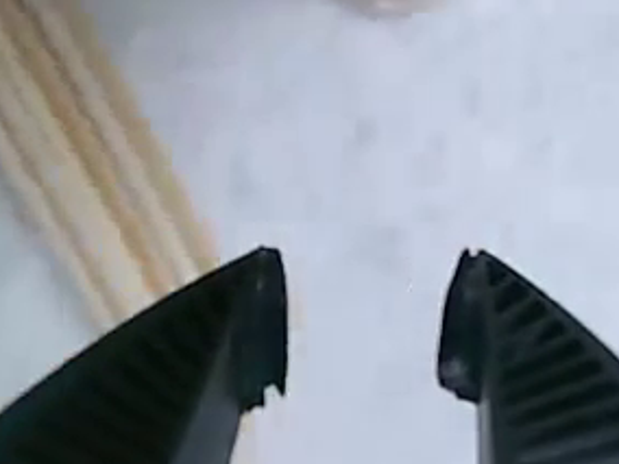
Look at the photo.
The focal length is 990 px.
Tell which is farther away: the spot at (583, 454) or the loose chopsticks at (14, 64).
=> The loose chopsticks at (14, 64)
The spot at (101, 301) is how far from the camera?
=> 225 millimetres
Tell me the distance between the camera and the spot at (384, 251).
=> 235 millimetres
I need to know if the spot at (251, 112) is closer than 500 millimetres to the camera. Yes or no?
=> Yes
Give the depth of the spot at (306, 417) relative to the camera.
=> 229 millimetres
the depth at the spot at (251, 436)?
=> 226 millimetres
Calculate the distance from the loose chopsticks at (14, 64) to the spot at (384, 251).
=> 97 millimetres
